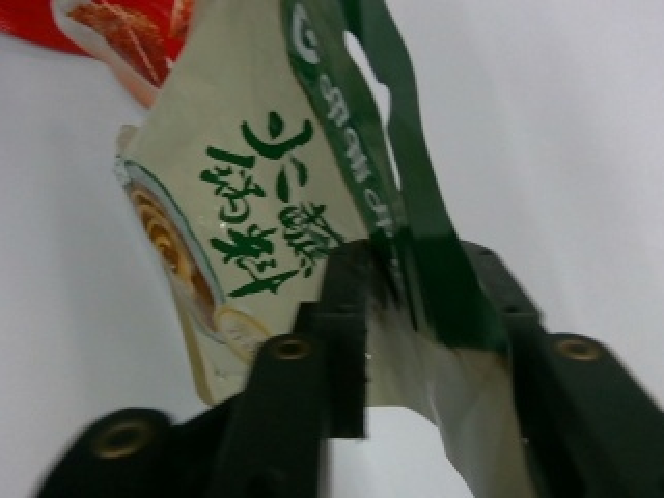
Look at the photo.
the point at (559, 301) depth: 0.225 meters
distance from the point at (559, 301) to the point at (469, 314): 0.175 meters
range the point at (63, 303) to the point at (467, 106): 0.220 meters
the point at (63, 303) compared to the point at (467, 106), nearer: the point at (63, 303)
more distant of the point at (505, 137) / the point at (469, 314): the point at (505, 137)
the point at (220, 121)-the point at (291, 341) closer to camera: the point at (291, 341)
